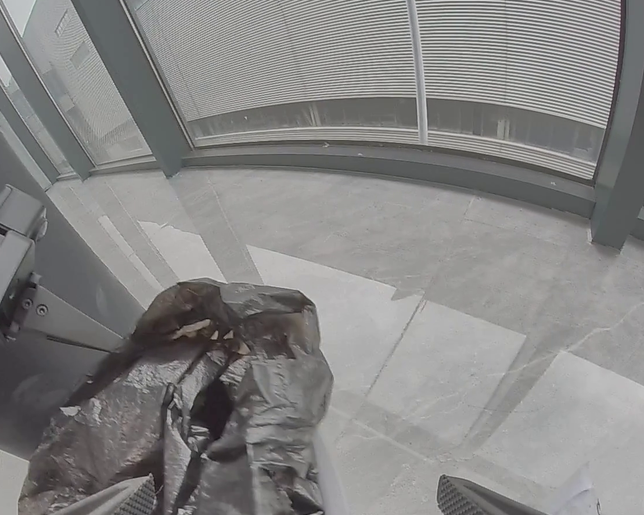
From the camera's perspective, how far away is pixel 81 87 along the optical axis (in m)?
1.423

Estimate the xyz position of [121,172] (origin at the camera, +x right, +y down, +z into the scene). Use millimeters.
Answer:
(-1273, -618, 1721)

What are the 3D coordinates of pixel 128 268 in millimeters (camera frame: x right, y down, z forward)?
(-547, 9, 757)

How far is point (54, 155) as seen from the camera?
2602 mm

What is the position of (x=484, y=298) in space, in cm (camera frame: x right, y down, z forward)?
(25.9, 5.4, 45.1)

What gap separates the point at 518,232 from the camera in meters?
0.554

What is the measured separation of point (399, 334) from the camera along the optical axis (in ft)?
1.416

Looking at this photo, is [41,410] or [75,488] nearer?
[75,488]

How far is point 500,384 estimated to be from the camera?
0.340 m

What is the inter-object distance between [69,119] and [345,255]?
2.478 meters

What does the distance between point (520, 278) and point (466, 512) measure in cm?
50.1

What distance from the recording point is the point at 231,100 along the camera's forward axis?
1.013 m

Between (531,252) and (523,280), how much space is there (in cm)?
8.1

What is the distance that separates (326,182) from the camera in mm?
839

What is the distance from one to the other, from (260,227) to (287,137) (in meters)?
0.425

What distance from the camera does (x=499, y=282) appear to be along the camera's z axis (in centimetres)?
46.8

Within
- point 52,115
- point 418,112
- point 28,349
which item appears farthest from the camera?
point 52,115

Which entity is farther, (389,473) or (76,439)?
(389,473)

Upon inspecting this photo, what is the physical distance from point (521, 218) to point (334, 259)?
406 millimetres

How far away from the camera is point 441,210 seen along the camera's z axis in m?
0.645

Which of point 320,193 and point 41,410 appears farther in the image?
point 320,193

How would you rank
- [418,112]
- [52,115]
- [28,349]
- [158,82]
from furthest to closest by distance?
[52,115], [158,82], [418,112], [28,349]

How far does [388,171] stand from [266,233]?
14.08 inches
